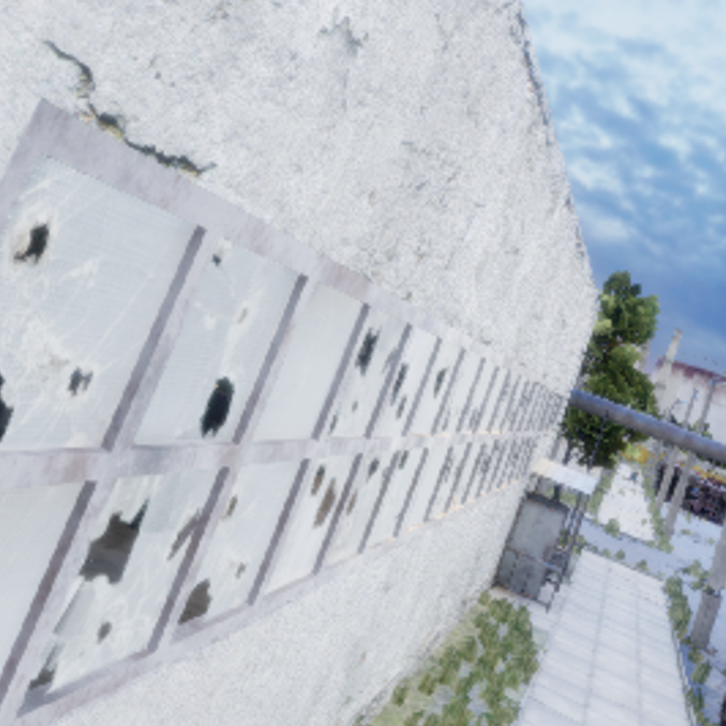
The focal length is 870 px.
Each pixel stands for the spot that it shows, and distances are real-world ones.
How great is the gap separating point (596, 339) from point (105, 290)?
19625mm

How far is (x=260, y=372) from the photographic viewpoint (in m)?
5.37

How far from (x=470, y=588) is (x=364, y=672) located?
313 inches

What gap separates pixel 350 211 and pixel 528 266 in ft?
23.0

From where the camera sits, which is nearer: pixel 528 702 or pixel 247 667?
pixel 247 667

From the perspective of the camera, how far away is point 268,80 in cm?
395

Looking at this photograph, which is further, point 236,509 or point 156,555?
point 236,509

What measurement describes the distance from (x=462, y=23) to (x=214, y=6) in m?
3.10

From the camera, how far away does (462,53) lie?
6.21 metres

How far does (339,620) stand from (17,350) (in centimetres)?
977

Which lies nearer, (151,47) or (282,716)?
(151,47)

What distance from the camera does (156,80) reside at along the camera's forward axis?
3.26 meters

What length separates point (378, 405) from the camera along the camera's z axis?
7.87 metres

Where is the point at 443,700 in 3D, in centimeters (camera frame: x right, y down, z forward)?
(137, 502, 1456)

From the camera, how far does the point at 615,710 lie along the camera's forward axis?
16.9 metres

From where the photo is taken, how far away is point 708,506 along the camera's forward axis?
254 feet

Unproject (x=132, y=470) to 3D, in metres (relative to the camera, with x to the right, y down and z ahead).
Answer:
(-1.03, 0.45, 4.37)

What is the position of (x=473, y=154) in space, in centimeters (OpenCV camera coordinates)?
(99, -187, 747)

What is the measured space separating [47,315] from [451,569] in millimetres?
8463

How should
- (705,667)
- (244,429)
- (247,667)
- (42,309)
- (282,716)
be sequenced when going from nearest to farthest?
(244,429) → (247,667) → (282,716) → (42,309) → (705,667)

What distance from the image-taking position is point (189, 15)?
10.7 feet

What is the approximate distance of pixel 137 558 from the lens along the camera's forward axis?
15.7 meters

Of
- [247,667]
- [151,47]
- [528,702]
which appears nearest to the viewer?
[151,47]
